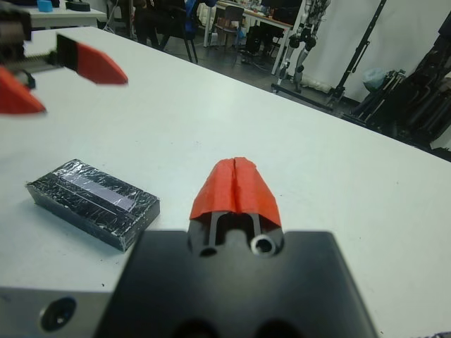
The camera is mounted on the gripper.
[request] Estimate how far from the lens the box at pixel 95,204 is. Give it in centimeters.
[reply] 20.2cm.
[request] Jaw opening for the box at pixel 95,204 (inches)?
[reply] 2.4in.
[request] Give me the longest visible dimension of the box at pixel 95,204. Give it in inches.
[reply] 4.5in.
